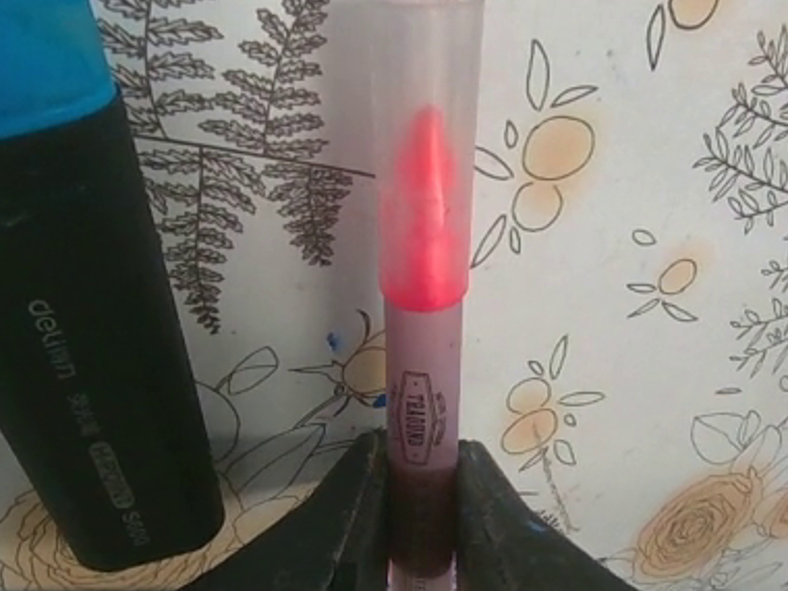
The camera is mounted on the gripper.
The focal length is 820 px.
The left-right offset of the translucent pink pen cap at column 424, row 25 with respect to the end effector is 1 mm to the right.
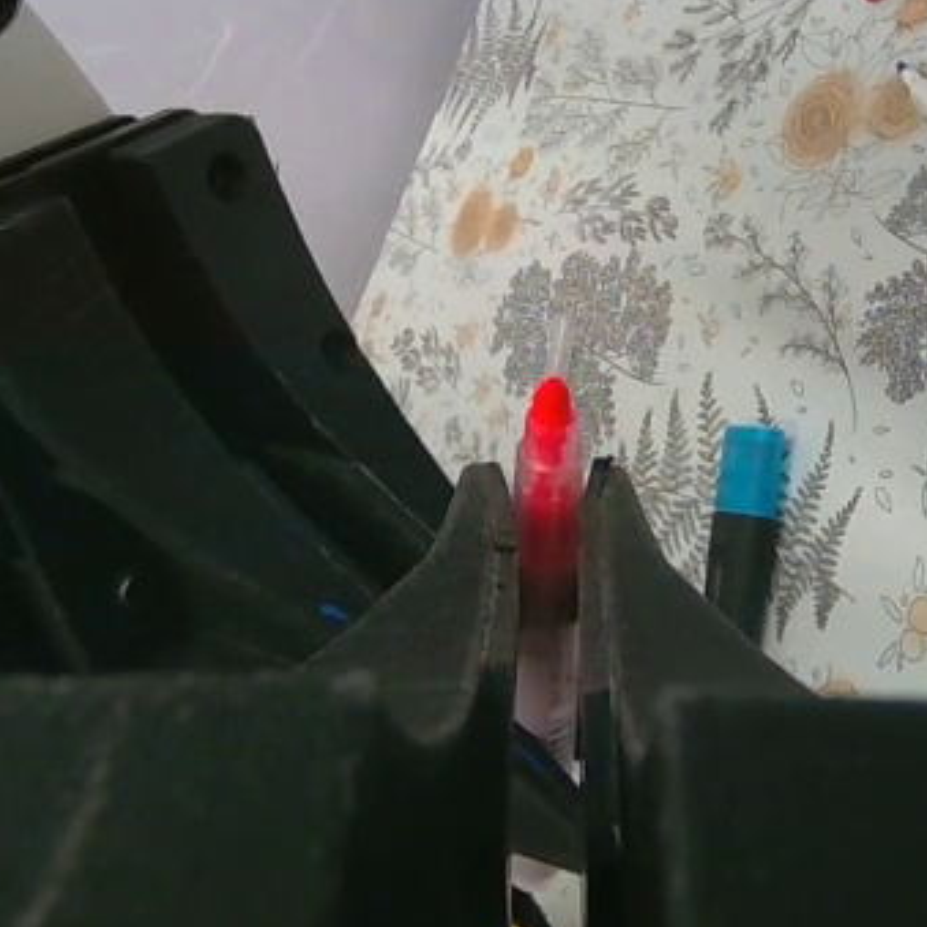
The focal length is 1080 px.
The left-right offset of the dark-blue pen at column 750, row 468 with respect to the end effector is 66 mm to the right.
